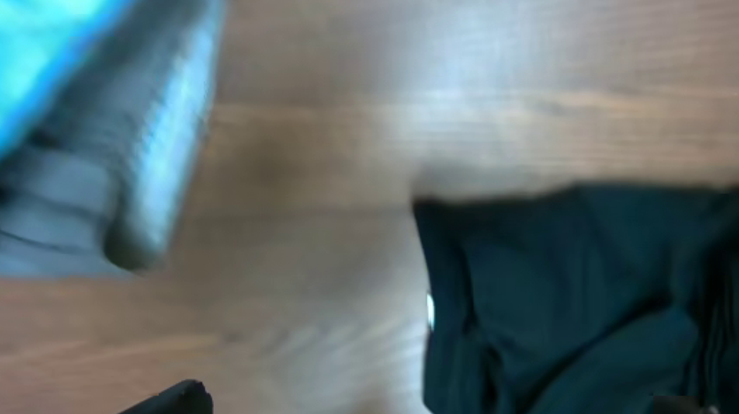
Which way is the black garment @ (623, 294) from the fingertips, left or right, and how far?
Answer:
Right: 145 millimetres
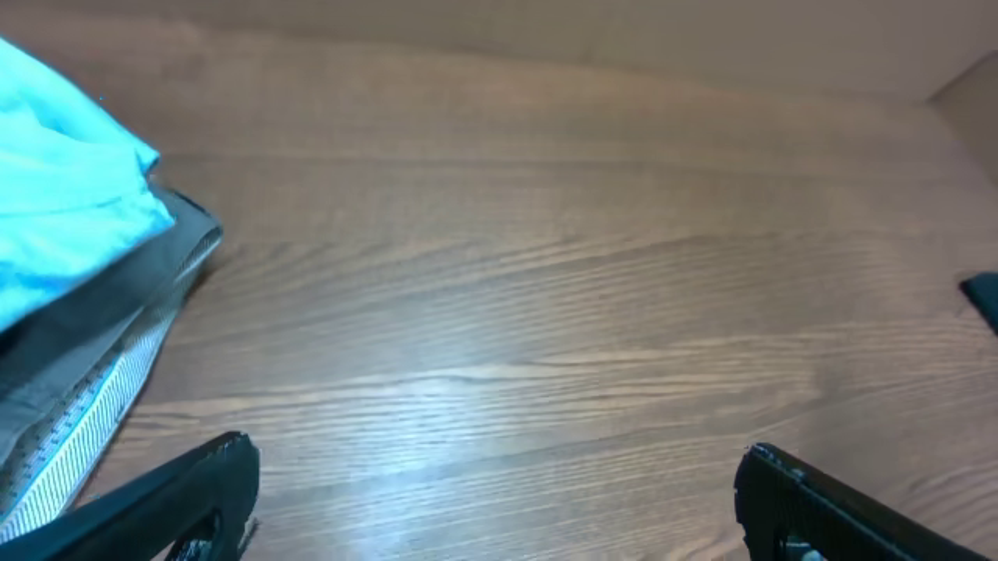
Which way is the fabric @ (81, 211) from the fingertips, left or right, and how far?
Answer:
Left: 196 millimetres
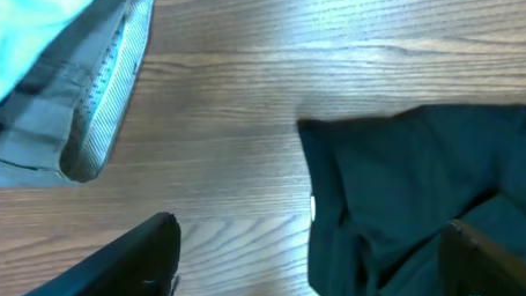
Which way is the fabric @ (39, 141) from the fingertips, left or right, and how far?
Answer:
Left: 182 millimetres
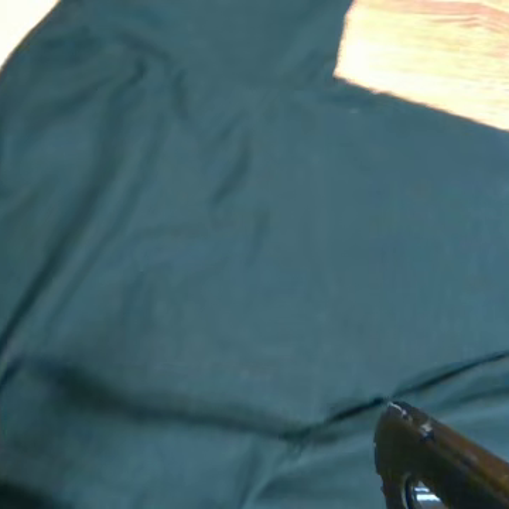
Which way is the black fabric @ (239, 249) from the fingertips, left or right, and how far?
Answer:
Right: 32 millimetres
